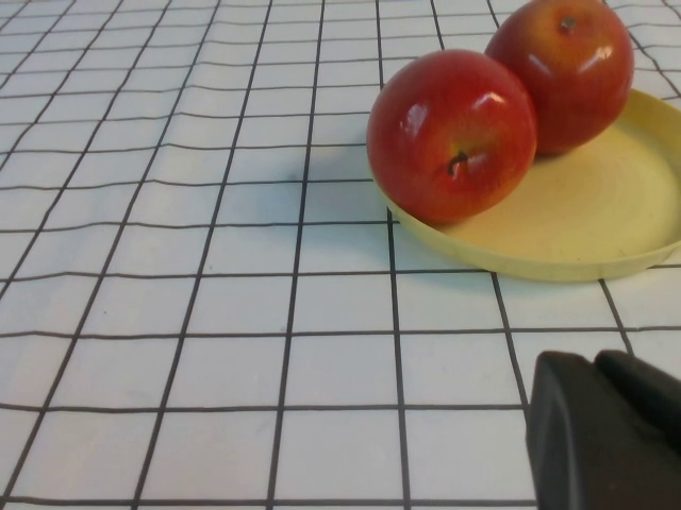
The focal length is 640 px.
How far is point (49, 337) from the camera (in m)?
0.298
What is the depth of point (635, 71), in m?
0.455
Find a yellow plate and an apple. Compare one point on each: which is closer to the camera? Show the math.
Yellow plate: at (594, 211), depth ≈ 33.8 cm
Apple: at (452, 124), depth ≈ 28.8 cm
Depths: 28.8 < 33.8
Answer: apple
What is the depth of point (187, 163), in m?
0.401
